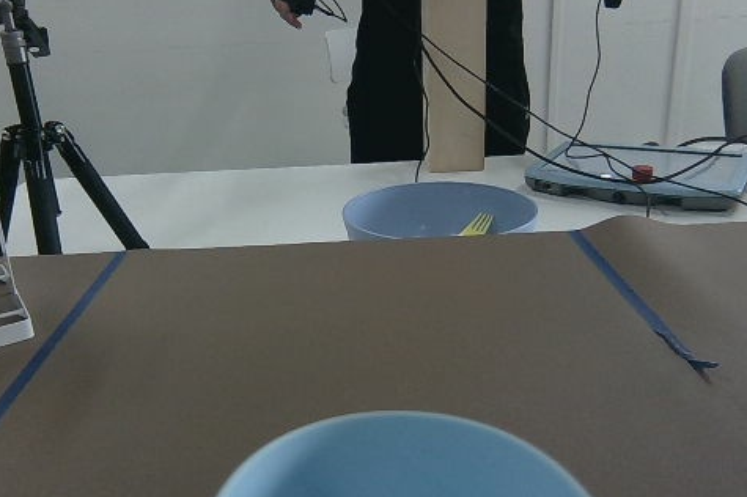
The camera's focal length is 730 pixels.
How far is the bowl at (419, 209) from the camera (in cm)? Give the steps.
Real span ≈ 19.6 cm
Edge pixels: (343, 214), (534, 204)
Span in the image = √((534 - 343)² + (214 - 204)²) = 191 px
Depth = focal length · real span / span in the image = 730 · 19.6 / 191 = 74.9 cm
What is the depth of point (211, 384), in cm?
43.4
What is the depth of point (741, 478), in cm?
33.4
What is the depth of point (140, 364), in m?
0.461
